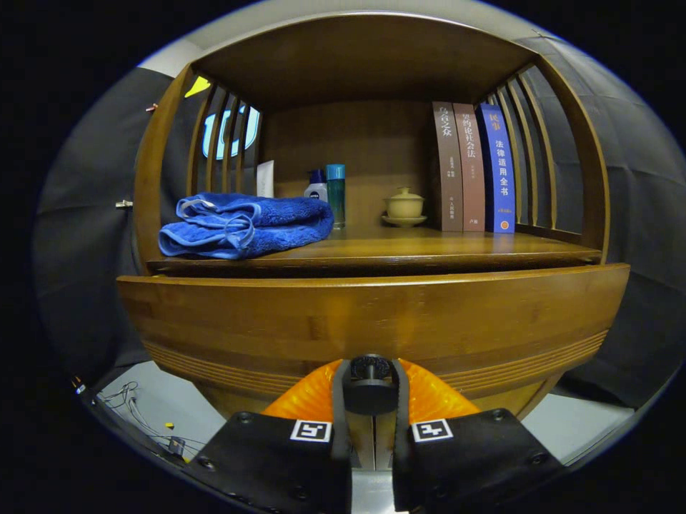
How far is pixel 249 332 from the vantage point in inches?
5.84

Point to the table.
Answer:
(411,250)

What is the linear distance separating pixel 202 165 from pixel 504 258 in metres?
0.453

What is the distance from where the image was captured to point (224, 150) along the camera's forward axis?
1.177 ft

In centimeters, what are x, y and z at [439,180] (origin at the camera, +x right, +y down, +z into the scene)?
(15.1, -14.3, 33.6)

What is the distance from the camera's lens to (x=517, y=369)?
0.128 m

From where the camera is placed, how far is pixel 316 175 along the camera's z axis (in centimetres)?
45.4

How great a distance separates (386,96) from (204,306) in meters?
0.583

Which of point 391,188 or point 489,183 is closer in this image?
point 489,183

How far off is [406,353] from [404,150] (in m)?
0.486

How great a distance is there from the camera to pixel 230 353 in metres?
0.156

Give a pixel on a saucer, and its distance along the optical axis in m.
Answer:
(404,222), 0.413 m

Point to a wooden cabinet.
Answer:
(368, 143)

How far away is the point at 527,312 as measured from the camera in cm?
12.1

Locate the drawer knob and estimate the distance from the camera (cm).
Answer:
[370, 368], 12.5 cm

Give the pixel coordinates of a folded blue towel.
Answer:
[245,225]

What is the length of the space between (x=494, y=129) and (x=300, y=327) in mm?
419

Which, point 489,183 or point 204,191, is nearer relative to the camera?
point 489,183

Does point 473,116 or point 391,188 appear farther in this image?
point 391,188

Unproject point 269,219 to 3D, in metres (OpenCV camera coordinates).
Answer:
(-0.073, -0.043, 0.223)

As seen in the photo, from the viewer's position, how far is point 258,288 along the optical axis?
14.1 centimetres

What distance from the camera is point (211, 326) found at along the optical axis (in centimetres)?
15.3
